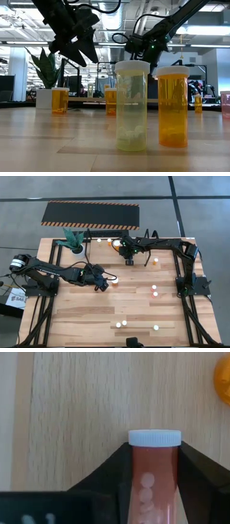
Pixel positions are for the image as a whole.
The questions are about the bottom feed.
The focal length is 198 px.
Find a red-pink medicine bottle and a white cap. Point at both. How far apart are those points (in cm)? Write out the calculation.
Red-pink medicine bottle: pixel (154, 483), depth ~ 9.1 cm
White cap: pixel (154, 438), depth ~ 9.1 cm
Difference across the image ~ 2.1 cm
Depth difference = 9.1 - 9.1 = 0.0 cm
Total distance = sqrt(difference across the image**2 + depth difference**2) = sqrt(2.1**2 + 0.0**2) = 2.1 cm
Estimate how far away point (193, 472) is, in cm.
7.6
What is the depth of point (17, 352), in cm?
14.0
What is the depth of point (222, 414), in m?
0.124
